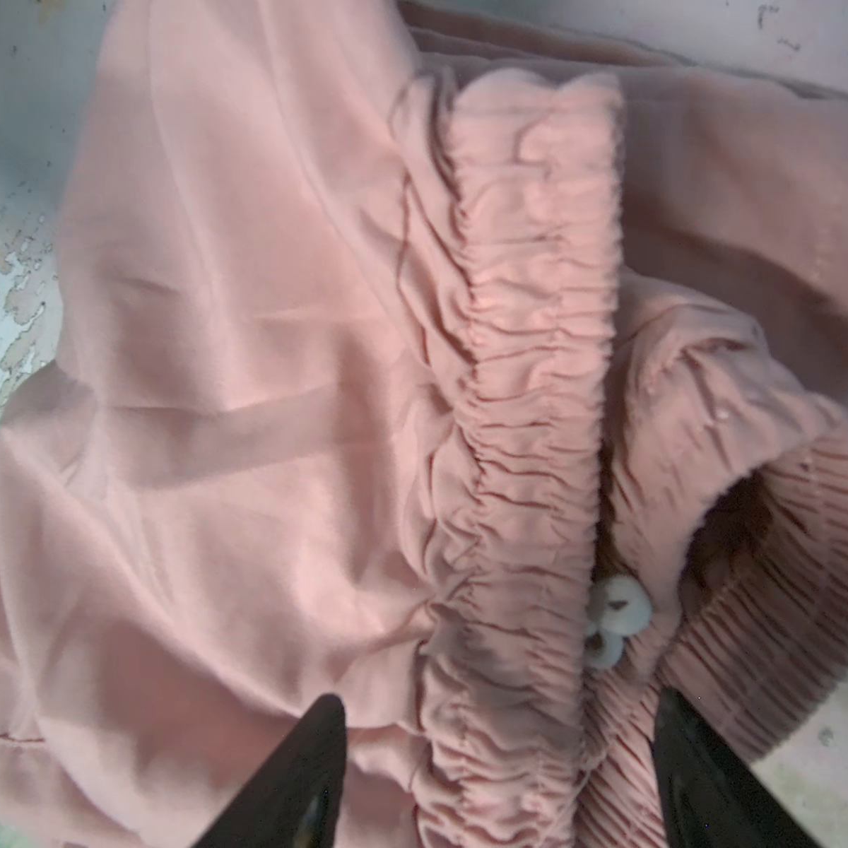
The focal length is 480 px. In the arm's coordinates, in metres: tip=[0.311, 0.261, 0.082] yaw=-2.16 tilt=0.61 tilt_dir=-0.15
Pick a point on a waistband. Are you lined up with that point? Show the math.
Waistband: at (535, 440)
Where the gripper would land if lowered straight down: (491, 704)
Offset right in the picture ~ 0.011 m
Offset up in the picture ~ 0.050 m
Picture right, in the arm's axes = (cos(yaw), sin(yaw)) = (cos(-2.16), sin(-2.16)) = (-0.556, -0.831)
Picture up, in the arm's axes = (-sin(yaw), cos(yaw)) = (0.831, -0.556)
Move = offset right * picture right + offset up * picture up = 0.011 * (-0.556, -0.831) + 0.050 * (0.831, -0.556) = (0.035, -0.037) m
Target = tip + move = (0.311, 0.261) + (0.035, -0.037) = (0.346, 0.224) m
Distance to move = sqrt(0.035**2 + (-0.037)**2) = 0.051 m
Lined up (within 0.02 m)? 0.051 >= 0.02, so no
